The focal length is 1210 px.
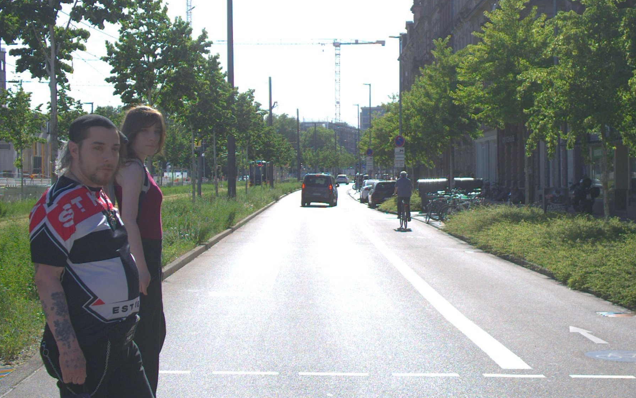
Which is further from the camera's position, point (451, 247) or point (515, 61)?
point (515, 61)

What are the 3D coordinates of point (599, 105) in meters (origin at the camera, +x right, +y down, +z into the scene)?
(5.97, -1.97, 25.69)

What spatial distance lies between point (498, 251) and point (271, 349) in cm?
1724

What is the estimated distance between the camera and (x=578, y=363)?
34.5ft

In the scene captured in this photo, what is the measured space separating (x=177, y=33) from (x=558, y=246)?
926cm

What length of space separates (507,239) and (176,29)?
8.50 meters

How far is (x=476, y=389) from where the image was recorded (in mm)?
8978

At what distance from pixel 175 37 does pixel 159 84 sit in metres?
1.10

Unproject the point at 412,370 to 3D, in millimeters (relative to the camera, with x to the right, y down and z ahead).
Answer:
(781, 1397, 9975)

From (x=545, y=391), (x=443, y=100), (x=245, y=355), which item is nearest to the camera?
(x=545, y=391)

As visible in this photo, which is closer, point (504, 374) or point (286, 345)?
point (504, 374)

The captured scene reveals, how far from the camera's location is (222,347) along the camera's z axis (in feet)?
35.9

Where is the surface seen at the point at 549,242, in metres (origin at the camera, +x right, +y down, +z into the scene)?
(4.47, 0.84, 23.39)

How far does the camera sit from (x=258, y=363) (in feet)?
33.6

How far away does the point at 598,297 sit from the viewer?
16902mm

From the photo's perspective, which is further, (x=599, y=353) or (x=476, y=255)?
(x=476, y=255)

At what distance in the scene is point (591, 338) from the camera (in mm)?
12152

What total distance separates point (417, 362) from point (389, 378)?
0.88 metres

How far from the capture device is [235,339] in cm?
1164

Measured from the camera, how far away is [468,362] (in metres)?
10.4

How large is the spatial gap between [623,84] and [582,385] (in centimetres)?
1613

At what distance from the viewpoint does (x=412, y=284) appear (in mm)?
18248

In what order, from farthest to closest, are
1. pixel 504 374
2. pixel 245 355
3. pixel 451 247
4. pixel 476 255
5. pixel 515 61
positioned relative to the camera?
pixel 515 61 → pixel 451 247 → pixel 476 255 → pixel 245 355 → pixel 504 374
